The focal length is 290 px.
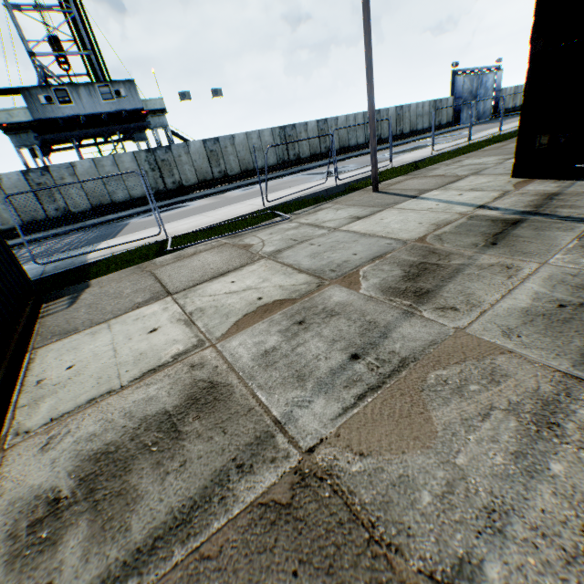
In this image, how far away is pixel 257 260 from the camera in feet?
19.7

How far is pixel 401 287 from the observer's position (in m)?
3.96

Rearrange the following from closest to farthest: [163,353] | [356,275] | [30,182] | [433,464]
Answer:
[433,464]
[163,353]
[356,275]
[30,182]

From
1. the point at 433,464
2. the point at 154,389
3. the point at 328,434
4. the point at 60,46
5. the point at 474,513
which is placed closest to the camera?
the point at 474,513

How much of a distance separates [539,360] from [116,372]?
429 cm

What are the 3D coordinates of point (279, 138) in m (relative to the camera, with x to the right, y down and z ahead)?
(-1.06, -13.18, 25.03)

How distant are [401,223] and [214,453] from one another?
5872mm

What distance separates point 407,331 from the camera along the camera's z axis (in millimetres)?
3125

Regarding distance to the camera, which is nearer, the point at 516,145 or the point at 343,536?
the point at 343,536

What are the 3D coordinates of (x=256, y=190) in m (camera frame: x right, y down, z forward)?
(-2.20, -6.36, 18.25)

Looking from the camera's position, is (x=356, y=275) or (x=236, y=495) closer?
(x=236, y=495)

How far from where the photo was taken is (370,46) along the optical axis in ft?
27.0

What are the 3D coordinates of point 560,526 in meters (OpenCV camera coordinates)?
(1.39, 1.21, 1.51)

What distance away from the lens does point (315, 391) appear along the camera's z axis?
263cm

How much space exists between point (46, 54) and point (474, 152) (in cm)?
2933

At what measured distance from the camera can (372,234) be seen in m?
6.16

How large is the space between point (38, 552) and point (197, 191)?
76.3ft

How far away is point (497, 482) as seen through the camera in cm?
174

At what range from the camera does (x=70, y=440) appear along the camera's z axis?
264 cm

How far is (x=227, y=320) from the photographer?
4039 mm

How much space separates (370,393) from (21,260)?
49.6 ft

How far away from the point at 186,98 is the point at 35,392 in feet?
86.1

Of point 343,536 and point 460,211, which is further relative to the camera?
point 460,211
